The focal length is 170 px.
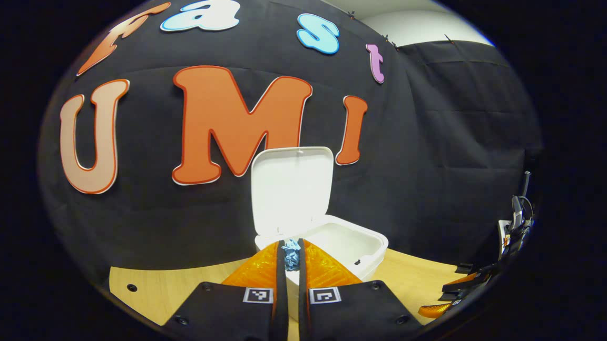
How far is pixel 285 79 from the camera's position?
40.0 centimetres

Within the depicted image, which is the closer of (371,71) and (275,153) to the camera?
(275,153)

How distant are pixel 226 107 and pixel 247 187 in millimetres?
235

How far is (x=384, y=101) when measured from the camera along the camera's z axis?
0.725 metres

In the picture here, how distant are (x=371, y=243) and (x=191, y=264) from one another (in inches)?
20.73

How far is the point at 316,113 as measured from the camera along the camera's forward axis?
489 millimetres

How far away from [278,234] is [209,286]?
0.280m

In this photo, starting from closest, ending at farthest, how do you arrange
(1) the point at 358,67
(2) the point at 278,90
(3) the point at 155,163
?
(3) the point at 155,163 < (2) the point at 278,90 < (1) the point at 358,67

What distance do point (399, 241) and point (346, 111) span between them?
0.762 m

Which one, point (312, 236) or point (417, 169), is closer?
point (312, 236)

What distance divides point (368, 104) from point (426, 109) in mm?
331

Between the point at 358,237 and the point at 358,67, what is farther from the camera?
the point at 358,67

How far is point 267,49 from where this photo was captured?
35.0 cm

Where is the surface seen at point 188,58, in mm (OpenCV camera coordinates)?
(-264, -305, 239)

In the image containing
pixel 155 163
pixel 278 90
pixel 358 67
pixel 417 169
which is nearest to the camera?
pixel 155 163

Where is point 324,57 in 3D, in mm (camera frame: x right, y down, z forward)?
(83, -450, 463)

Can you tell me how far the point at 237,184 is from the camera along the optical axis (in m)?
0.405

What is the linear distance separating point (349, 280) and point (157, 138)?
0.419 m

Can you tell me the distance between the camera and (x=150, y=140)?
0.250m

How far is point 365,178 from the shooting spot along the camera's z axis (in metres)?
0.725

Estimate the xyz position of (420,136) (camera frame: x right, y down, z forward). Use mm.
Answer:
(592, -191, 682)

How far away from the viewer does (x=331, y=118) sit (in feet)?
1.741

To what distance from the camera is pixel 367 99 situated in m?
0.636
